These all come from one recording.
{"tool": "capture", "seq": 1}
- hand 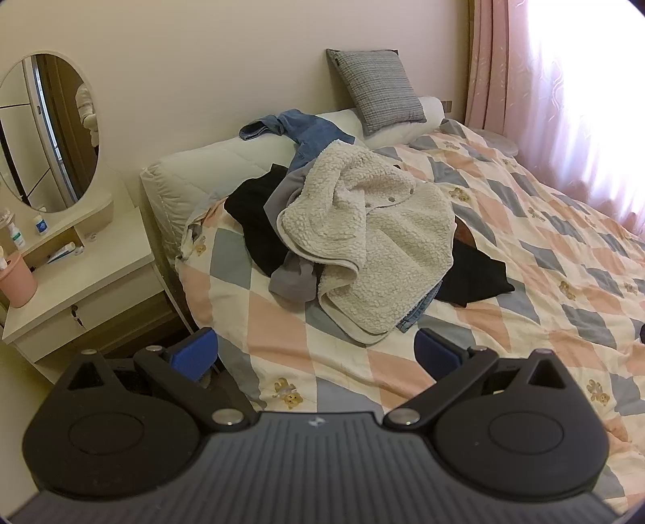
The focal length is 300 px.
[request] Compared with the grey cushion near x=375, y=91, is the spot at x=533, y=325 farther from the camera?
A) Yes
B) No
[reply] B)
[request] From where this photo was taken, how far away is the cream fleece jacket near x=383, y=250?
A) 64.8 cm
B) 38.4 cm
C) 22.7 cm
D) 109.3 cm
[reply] A)
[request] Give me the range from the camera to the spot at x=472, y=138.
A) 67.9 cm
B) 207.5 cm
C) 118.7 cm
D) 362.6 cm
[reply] C)
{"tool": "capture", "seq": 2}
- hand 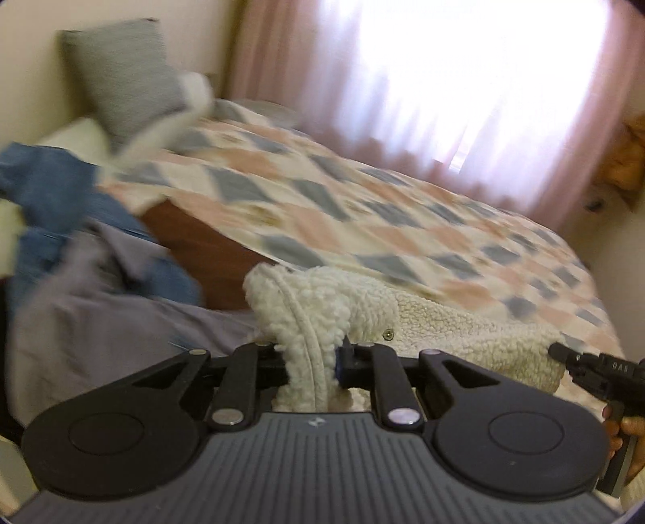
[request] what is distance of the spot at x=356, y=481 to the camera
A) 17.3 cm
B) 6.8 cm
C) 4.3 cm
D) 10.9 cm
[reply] C)
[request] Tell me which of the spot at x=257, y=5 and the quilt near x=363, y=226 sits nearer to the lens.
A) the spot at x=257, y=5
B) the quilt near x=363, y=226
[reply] B)
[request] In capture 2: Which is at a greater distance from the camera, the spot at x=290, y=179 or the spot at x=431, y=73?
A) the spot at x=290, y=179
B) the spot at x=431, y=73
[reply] B)
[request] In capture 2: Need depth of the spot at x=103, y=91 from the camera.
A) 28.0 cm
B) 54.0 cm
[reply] B)
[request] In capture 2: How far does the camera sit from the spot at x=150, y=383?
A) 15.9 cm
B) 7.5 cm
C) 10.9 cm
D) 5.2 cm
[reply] B)
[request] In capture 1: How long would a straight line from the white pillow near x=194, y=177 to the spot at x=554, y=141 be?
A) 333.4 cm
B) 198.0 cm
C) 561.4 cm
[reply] B)
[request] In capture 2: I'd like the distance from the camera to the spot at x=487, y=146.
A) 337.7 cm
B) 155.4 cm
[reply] B)
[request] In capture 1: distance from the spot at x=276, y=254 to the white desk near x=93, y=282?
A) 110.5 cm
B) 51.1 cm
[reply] B)
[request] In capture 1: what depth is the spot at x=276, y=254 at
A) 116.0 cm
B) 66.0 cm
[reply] B)
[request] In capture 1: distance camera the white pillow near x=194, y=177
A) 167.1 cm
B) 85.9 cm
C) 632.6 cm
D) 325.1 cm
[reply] B)
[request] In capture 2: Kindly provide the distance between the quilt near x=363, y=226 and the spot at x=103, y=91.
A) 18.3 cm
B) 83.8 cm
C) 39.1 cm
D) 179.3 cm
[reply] B)
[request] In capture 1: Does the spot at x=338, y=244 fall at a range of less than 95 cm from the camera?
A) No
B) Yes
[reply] B)
